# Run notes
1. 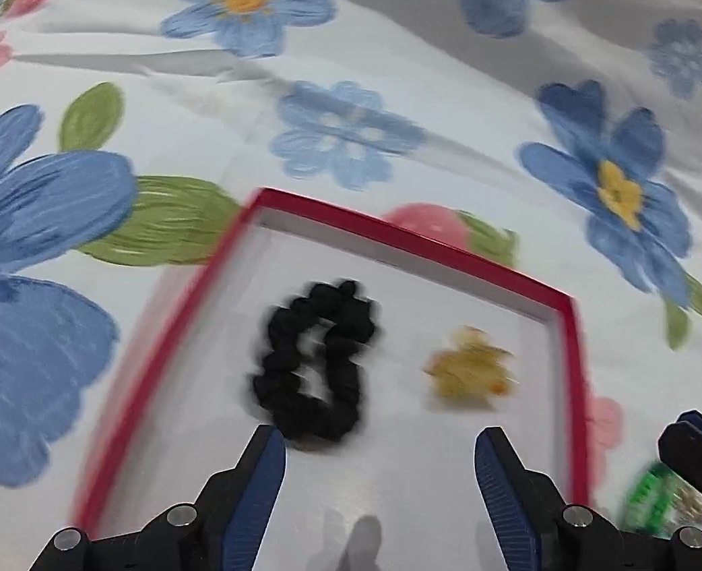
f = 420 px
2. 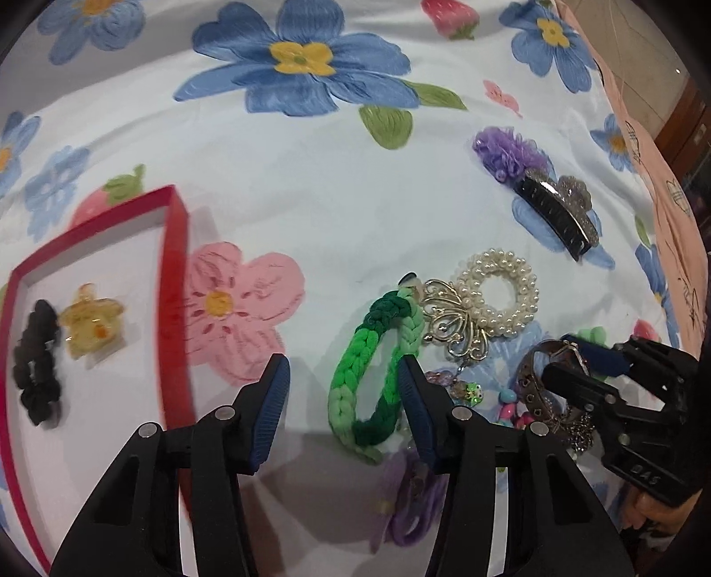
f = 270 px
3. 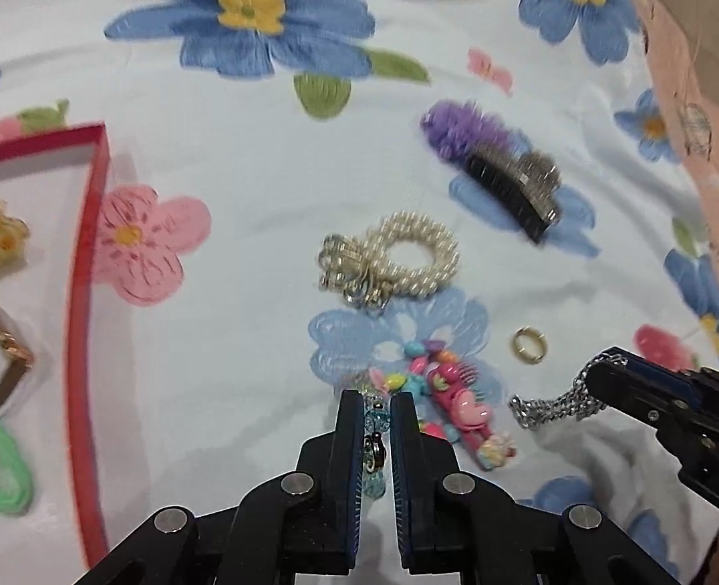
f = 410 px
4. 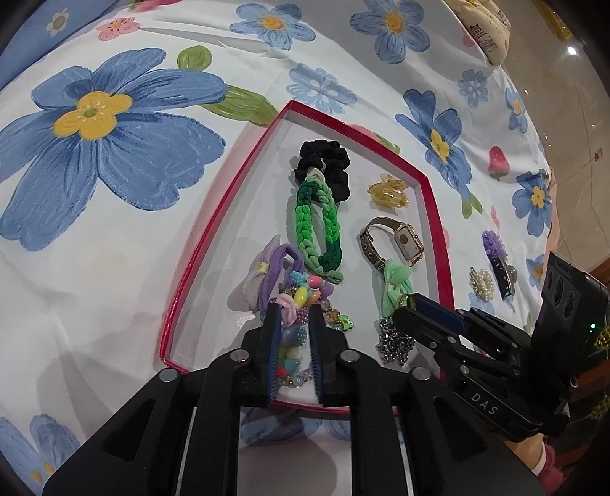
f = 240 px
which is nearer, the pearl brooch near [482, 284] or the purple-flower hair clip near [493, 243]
It looks like the pearl brooch is nearer.
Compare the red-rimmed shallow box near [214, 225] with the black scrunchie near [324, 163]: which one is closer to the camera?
The nearer one is the red-rimmed shallow box.
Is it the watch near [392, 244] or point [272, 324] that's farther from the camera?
The watch near [392, 244], it's more distant.
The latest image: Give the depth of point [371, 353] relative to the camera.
I'd say 6.2 in.
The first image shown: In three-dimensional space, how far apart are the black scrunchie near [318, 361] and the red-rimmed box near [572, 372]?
Straight line: 5.9 in.
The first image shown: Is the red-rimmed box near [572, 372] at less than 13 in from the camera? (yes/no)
yes
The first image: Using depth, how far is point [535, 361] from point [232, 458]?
They're about 7.4 in apart.
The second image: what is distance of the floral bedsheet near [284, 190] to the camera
Close to 6.4 in.
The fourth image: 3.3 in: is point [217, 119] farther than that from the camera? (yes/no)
yes
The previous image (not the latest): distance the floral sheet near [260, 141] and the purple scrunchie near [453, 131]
That's roughly 6.3 in.
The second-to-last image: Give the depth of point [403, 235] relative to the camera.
The camera is 9.9 in from point [403, 235].
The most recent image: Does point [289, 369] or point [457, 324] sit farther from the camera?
Point [457, 324].
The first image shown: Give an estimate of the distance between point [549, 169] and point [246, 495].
I get 15.1 in.
